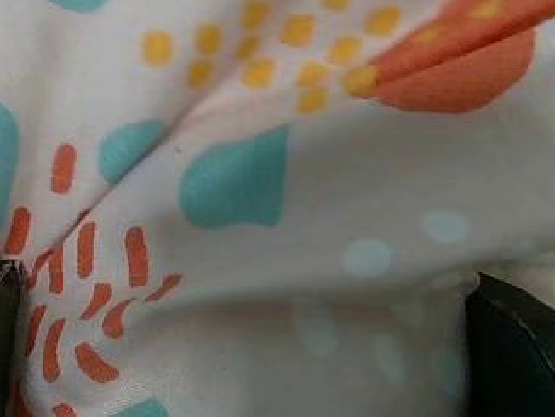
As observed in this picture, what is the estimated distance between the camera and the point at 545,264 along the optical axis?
0.095 m

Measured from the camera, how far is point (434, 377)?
0.097 meters

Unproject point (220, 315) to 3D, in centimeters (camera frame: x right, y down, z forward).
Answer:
(-0.8, 1.4, 9.1)

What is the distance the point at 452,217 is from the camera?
89mm

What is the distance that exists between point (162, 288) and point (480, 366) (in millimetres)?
44

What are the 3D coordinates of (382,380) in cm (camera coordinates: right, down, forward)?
(1.3, 2.2, 9.2)

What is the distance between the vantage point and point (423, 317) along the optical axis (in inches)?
3.78

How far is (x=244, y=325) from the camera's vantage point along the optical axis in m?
0.091

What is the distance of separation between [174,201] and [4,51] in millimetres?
32

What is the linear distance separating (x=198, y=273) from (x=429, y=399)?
0.035 meters

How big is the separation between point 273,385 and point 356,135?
0.109 feet

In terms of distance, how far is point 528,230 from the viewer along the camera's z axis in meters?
0.090

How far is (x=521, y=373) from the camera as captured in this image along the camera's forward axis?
0.297 feet

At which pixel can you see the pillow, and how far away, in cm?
(189, 51), 9.0 cm

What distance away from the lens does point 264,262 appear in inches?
3.54
